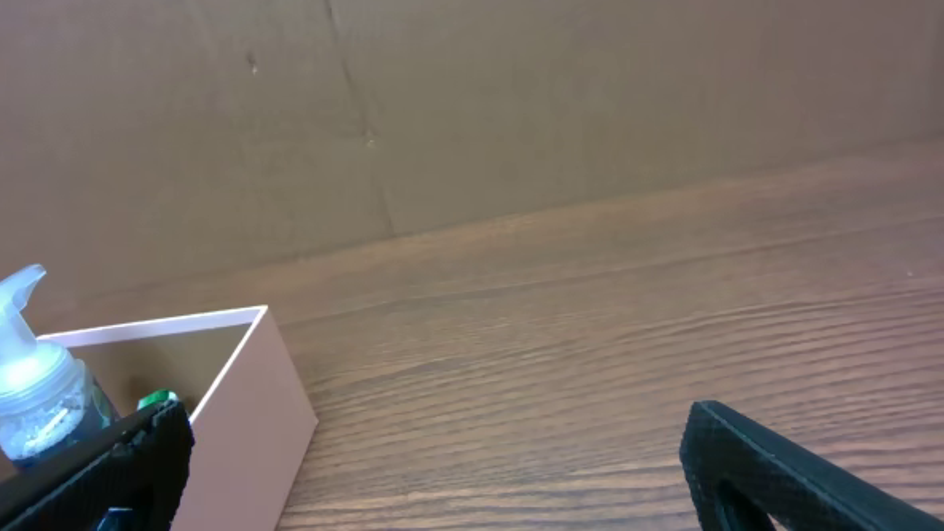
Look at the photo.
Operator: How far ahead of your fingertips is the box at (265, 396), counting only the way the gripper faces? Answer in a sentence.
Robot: The remaining forward travel before the fingers are even with the box at (265, 396) is 0.175 meters.
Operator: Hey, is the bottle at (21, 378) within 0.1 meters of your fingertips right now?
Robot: No.
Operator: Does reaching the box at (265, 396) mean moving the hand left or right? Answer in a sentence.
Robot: To bring the tool in line with the box at (265, 396), nudge it left.
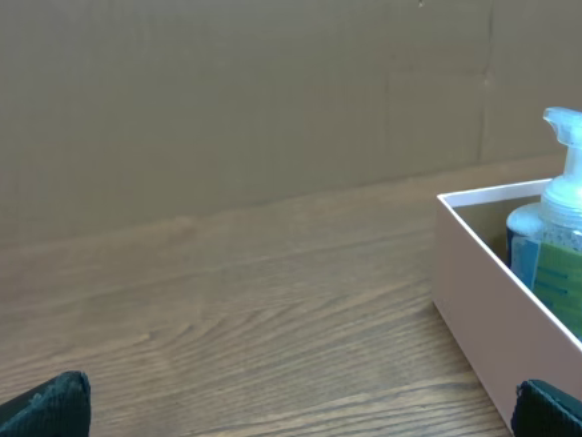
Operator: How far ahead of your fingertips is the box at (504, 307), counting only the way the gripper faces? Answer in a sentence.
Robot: The remaining forward travel before the fingers are even with the box at (504, 307) is 0.138 meters.
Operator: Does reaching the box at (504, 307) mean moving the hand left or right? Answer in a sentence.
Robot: To bring the tool in line with the box at (504, 307), nudge it right.
